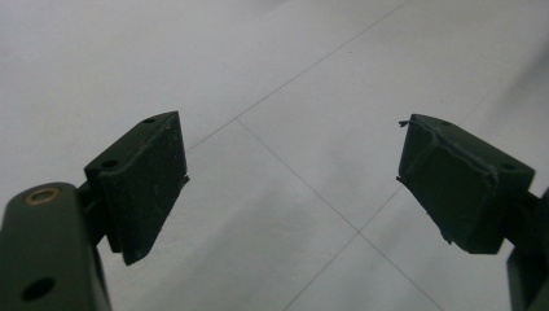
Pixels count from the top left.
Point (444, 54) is 0 cm above the work surface.
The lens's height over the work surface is 13 cm.
